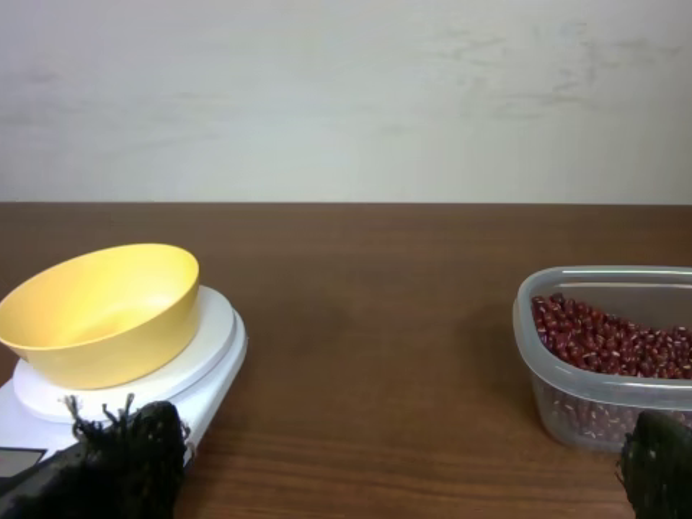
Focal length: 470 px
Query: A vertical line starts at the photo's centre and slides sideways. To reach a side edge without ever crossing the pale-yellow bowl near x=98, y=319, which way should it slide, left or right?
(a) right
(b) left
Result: (a) right
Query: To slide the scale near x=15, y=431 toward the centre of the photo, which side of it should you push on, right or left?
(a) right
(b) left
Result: (b) left
